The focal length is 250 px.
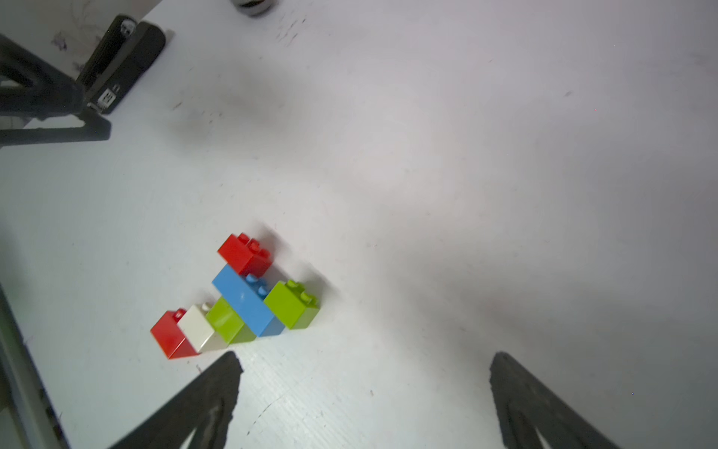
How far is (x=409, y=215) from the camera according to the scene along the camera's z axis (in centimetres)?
23.1

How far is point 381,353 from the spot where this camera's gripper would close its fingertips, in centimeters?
11.4

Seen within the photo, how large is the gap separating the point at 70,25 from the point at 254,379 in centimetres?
61.8

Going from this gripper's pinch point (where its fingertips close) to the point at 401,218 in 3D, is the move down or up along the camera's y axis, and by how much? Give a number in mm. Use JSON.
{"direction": "up", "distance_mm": 55}

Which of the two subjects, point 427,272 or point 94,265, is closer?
point 427,272

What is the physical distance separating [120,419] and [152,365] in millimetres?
44

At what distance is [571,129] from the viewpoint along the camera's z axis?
23.3cm

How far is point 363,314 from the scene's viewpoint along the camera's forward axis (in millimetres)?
210

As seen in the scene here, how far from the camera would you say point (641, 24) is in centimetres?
25.7

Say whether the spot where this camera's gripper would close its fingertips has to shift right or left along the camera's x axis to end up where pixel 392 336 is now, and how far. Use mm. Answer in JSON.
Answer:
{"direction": "right", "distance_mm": 27}

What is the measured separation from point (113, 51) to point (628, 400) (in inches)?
27.78

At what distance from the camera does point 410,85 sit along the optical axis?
0.918ft

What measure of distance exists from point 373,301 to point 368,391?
6.2cm

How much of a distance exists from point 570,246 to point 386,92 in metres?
0.221

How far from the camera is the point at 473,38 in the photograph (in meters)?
0.288

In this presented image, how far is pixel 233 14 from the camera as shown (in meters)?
0.380

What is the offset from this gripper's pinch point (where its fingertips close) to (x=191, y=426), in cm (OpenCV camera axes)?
(-4.7, 0.2, -2.5)

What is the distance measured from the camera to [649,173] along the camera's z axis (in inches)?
8.24

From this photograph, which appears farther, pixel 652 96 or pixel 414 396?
pixel 652 96

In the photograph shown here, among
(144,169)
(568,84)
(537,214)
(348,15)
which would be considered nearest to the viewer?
(537,214)

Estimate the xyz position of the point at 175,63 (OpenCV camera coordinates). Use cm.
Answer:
(-26.7, -21.7, 36.6)

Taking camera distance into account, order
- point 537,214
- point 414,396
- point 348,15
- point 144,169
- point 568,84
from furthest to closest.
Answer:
point 348,15, point 144,169, point 568,84, point 537,214, point 414,396

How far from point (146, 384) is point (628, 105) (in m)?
0.497

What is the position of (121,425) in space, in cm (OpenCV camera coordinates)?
(-20.4, 16.2, 21.6)

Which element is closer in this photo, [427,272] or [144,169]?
[427,272]

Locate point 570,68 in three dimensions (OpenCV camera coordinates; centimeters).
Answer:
(21.4, -14.7, 25.4)

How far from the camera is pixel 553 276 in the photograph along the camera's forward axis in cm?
19.6
